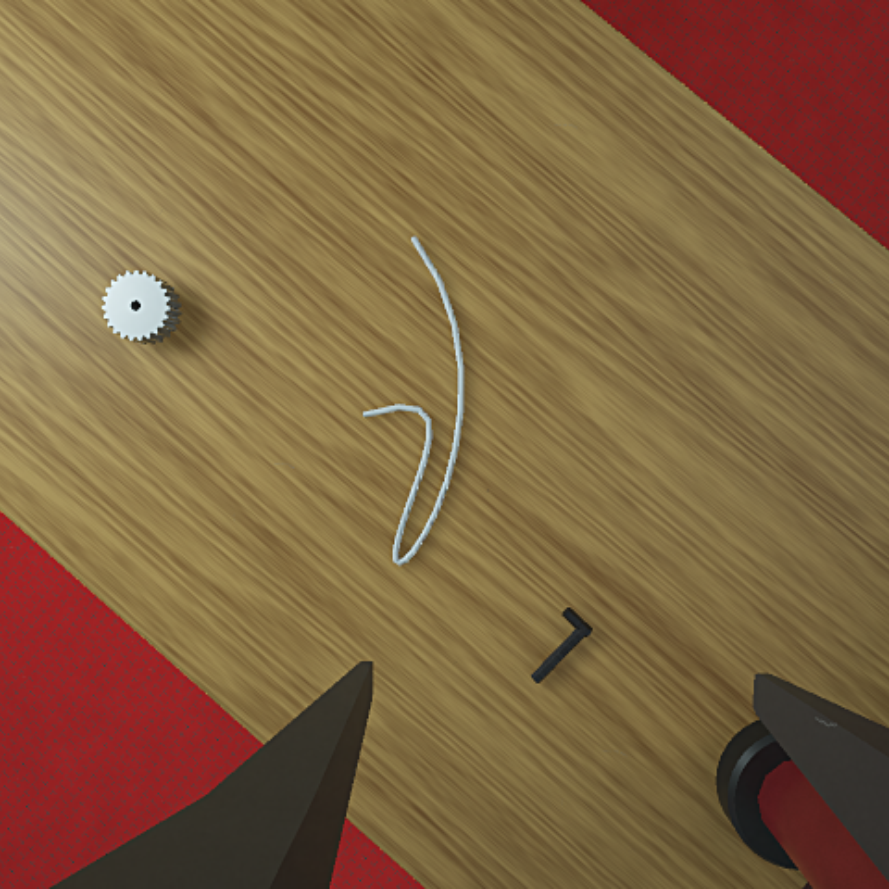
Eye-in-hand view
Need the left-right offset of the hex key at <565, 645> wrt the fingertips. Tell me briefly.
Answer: 5.4 cm to the right or so.
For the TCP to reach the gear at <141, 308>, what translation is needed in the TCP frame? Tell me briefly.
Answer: You'd move 22.6 cm to the left, 11.5 cm up and 27.4 cm forward.
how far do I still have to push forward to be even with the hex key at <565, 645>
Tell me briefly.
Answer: About 26.2 cm, forward only.
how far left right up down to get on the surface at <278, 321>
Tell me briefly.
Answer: Move 13.9 cm to the left and 10.8 cm up to align with the surface at <278, 321>.
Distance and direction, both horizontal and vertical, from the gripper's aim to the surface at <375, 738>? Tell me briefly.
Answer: 7.3 cm to the left and 17.5 cm down.
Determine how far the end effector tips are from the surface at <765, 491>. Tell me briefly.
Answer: 32.6 cm in a straight line.
